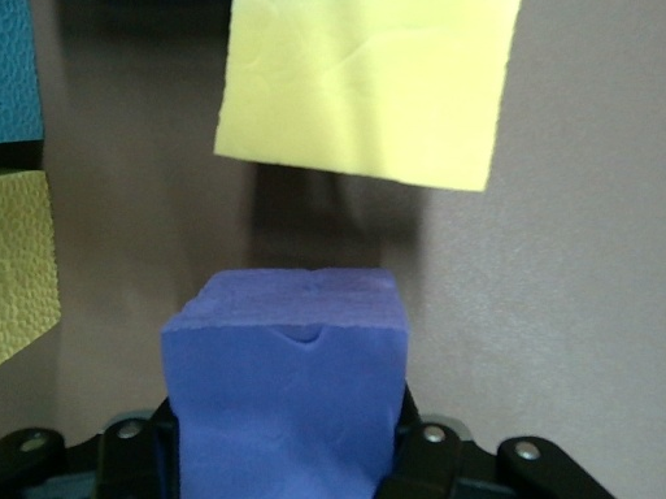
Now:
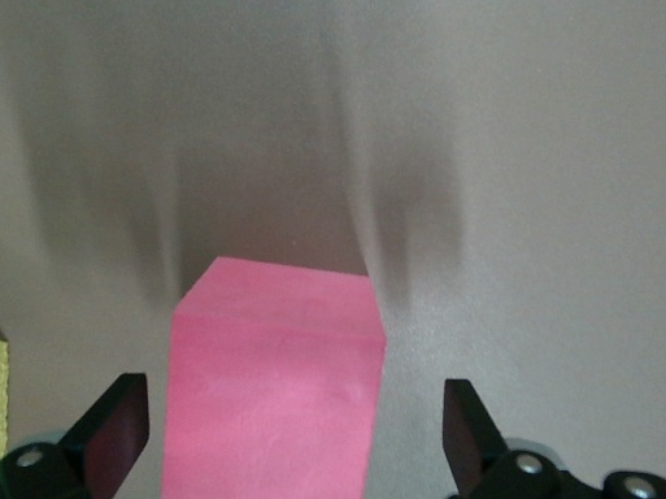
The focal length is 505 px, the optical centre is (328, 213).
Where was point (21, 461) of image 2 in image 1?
on the gripper
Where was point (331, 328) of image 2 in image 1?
out of view
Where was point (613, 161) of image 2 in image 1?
out of view
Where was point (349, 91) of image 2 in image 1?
out of view
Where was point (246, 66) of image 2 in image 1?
out of view
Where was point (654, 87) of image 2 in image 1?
out of view
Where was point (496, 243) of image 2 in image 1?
out of view
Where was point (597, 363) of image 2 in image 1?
out of view
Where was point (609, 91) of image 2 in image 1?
out of view
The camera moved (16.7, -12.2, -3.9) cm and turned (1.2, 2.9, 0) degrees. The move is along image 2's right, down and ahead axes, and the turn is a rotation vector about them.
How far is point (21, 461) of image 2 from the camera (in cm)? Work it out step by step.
Same point in image 1: it moves with the camera, so can't triangulate
Depth: about 10.4 cm
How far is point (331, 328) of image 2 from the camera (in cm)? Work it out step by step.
Same point in image 1: out of view, so can't triangulate
Depth: about 14.0 cm
